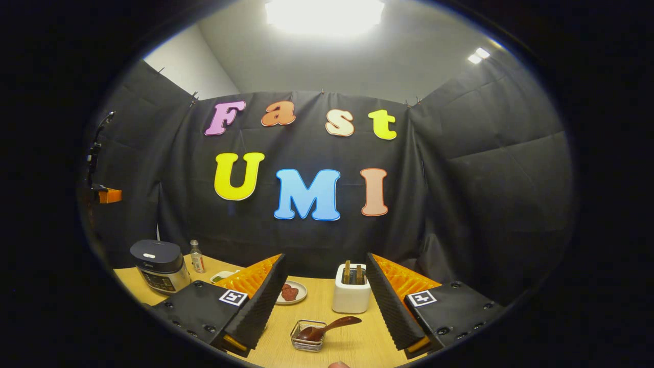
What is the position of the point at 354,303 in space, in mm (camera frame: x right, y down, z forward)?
(82, 423, 394)

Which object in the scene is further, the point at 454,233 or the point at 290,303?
the point at 454,233

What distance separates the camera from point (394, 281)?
0.090 m

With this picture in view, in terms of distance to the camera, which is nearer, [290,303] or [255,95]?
[290,303]

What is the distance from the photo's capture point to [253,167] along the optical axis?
0.872 m

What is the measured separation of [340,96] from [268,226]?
116.4cm

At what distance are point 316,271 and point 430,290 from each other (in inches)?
35.74

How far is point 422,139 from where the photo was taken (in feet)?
3.145

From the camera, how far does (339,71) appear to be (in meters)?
2.083

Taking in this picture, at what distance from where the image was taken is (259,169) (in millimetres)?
897

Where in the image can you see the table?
(352, 347)

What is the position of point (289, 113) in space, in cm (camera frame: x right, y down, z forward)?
(-26.6, -57.4, 100.1)

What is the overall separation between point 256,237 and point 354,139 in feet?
2.969

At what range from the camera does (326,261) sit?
0.840m

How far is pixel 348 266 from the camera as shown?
0.492 metres

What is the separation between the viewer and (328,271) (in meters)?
0.831

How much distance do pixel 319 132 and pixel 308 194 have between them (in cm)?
45.8

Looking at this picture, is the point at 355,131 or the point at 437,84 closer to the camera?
the point at 355,131
